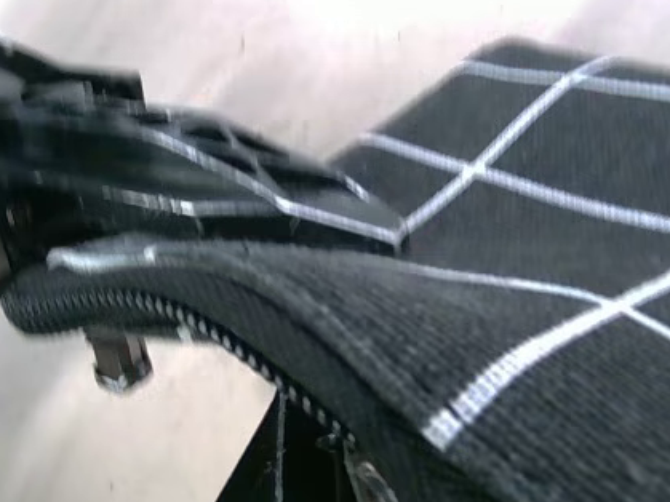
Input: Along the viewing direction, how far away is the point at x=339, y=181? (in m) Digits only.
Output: 0.110
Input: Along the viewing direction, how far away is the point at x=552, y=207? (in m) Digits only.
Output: 0.113
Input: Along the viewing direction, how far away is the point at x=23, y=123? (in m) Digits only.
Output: 0.113
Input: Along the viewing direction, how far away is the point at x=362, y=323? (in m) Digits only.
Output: 0.057
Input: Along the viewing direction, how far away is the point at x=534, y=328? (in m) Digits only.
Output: 0.062
